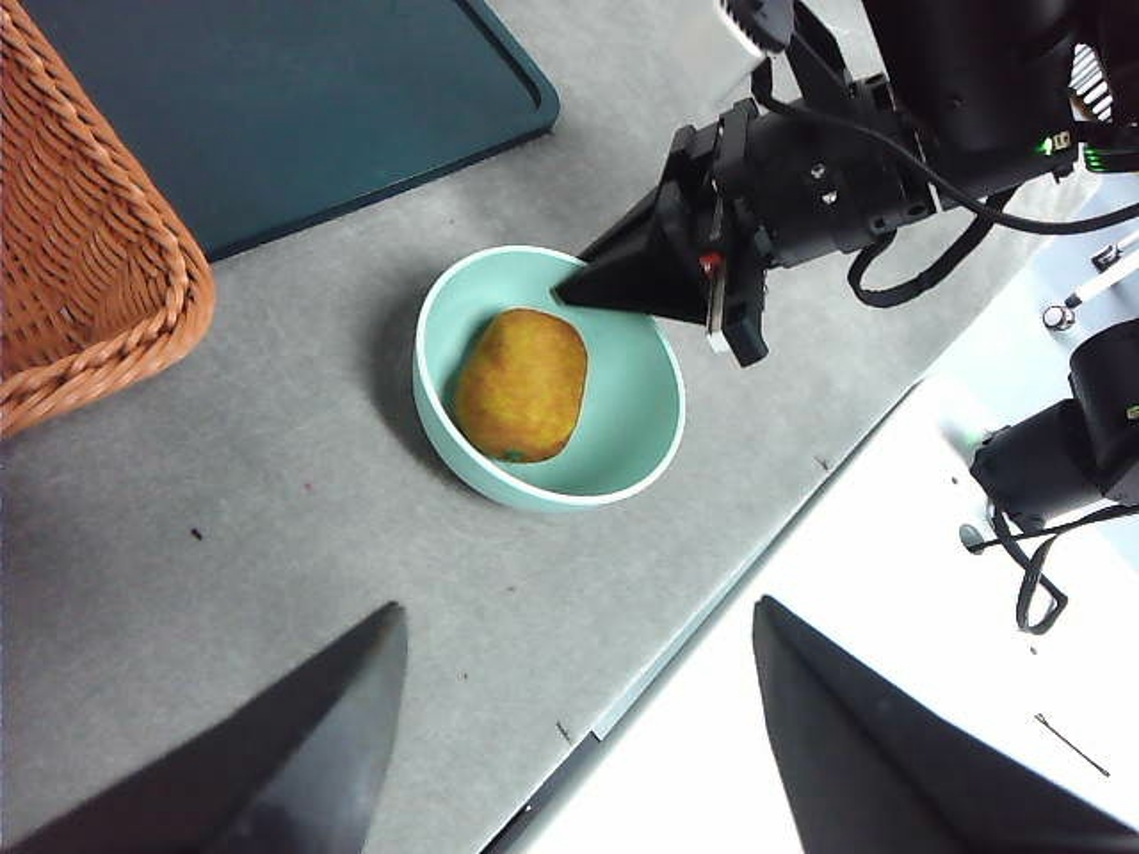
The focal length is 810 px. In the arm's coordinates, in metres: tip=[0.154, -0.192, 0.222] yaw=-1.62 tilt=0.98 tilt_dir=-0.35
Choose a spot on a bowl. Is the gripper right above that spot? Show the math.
Bowl: at (641, 427)
Going straight down, the gripper lands at: (352, 800)
Offset right in the picture ≈ 0.099 m
Offset up in the picture ≈ 0.154 m
Picture right, in the arm's axes = (cos(yaw), sin(yaw)) = (cos(-1.62), sin(-1.62)) = (-0.049, -0.999)
Picture up, in the arm's axes = (-sin(yaw), cos(yaw)) = (0.999, -0.049)
Move = offset right * picture right + offset up * picture up = 0.099 * (-0.049, -0.999) + 0.154 * (0.999, -0.049) = (0.149, -0.106) m
Goal = tip + move = (0.154, -0.192) + (0.149, -0.106) = (0.303, -0.298) m
Distance to move = sqrt(0.149^2 + (-0.106)^2) = 0.183 m
Lined up (within 0.02 m)? 0.183 >= 0.02, so no
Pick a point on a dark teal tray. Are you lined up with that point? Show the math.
Dark teal tray: at (285, 89)
Going straight down, the gripper lands at: (352, 800)
Offset right in the picture ≈ -0.082 m
Offset up in the picture ≈ 0.309 m
Picture right, in the arm's axes = (cos(yaw), sin(yaw)) = (cos(-1.62), sin(-1.62)) = (-0.049, -0.999)
Picture up, in the arm's axes = (-sin(yaw), cos(yaw)) = (0.999, -0.049)
Move = offset right * picture right + offset up * picture up = -0.082 * (-0.049, -0.999) + 0.309 * (0.999, -0.049) = (0.313, 0.067) m
Goal = tip + move = (0.154, -0.192) + (0.313, 0.067) = (0.467, -0.125) m
Distance to move = sqrt(0.313^2 + 0.067^2) = 0.320 m
Lined up (within 0.02 m)? 0.320 >= 0.02, so no
